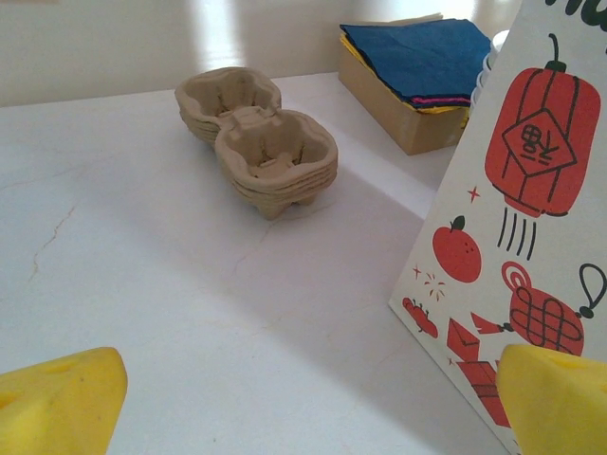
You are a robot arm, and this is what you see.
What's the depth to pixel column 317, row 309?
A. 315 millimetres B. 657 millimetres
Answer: A.
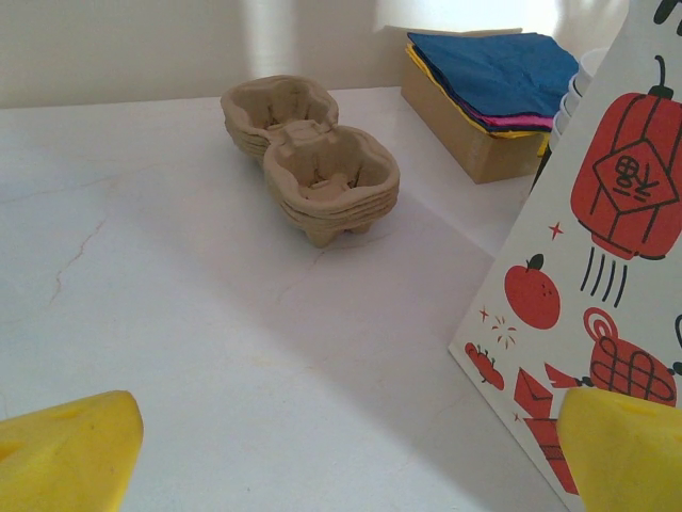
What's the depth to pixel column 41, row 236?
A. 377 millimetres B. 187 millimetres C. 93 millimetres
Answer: A.
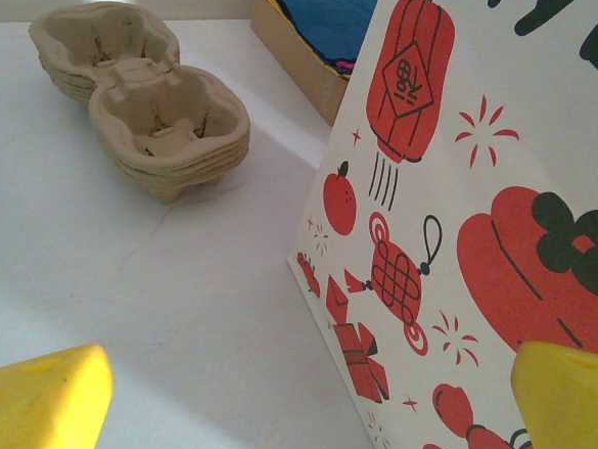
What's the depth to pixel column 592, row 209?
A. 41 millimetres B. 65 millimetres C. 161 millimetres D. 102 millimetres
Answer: D.
